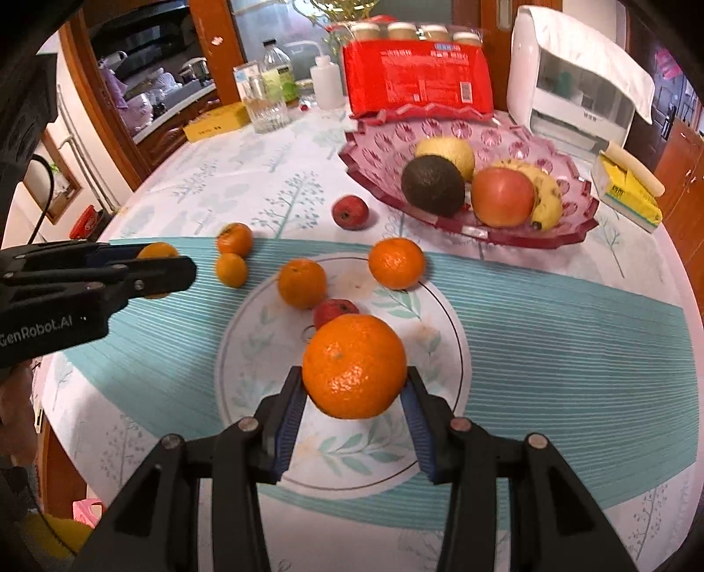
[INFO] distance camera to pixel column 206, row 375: 8 in
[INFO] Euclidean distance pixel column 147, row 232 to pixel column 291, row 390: 16 in
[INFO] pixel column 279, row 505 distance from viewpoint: 6 in
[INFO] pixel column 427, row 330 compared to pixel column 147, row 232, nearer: pixel column 427, row 330
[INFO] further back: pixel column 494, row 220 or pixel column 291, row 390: pixel column 494, row 220
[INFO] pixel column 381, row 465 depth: 6 in
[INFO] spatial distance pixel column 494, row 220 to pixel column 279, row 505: 12 in
